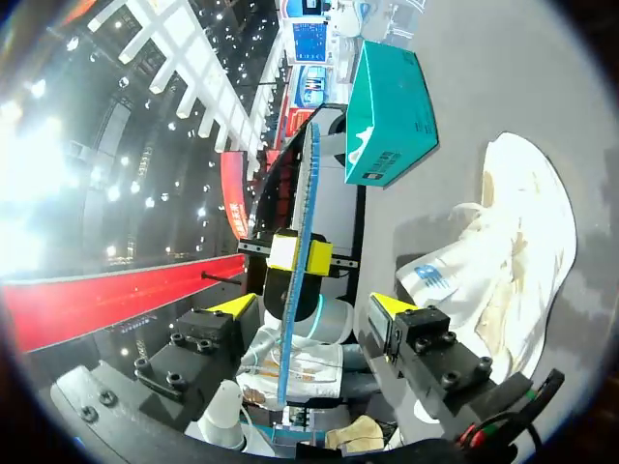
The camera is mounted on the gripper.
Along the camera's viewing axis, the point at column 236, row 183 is 6.34 m out.
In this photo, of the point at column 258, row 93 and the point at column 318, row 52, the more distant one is the point at column 258, row 93.
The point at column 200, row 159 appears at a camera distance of 5.62 m.
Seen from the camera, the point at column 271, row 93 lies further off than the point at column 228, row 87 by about 1.11 m.
